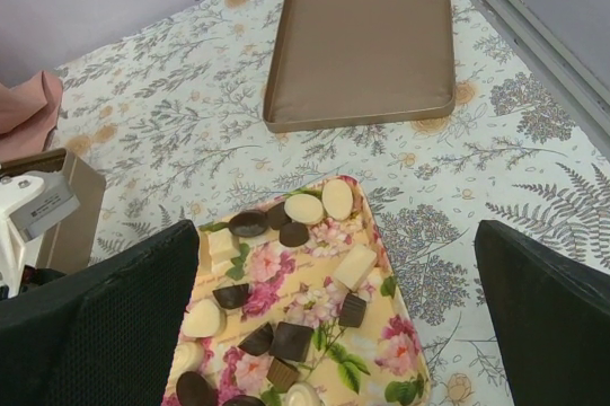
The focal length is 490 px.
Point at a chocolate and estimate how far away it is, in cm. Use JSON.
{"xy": [294, 335], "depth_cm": 37.7}
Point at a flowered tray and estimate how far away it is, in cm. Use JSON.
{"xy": [364, 369], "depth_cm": 36.8}
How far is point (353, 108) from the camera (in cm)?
51.1
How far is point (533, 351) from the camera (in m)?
0.11
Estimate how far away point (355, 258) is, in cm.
40.2
